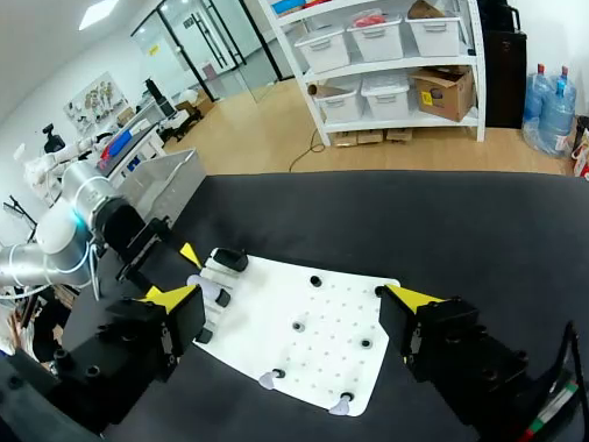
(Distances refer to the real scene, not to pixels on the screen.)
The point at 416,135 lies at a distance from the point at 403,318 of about 1758 millimeters.
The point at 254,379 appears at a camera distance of 247 millimeters.
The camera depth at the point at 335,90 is 1523 millimeters.
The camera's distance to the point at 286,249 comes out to 355 millimeters.
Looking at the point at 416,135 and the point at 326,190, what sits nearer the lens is the point at 326,190.
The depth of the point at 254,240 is 393 millimeters.
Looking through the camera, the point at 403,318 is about 79 millimeters away.
